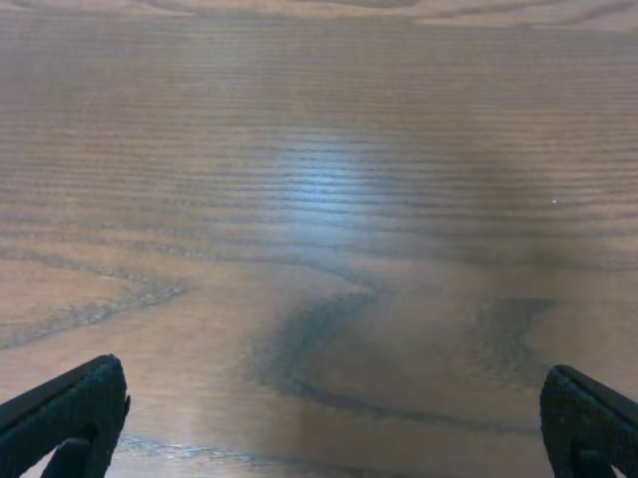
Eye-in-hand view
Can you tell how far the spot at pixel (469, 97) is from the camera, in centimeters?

23.9 centimeters

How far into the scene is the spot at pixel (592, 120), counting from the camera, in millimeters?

232 millimeters

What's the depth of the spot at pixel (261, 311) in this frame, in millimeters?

185 millimeters

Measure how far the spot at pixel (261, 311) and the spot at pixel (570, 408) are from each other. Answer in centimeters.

12.6 centimeters

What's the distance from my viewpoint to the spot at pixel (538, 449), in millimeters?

161 millimeters

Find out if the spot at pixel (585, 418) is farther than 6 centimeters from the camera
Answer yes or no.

yes

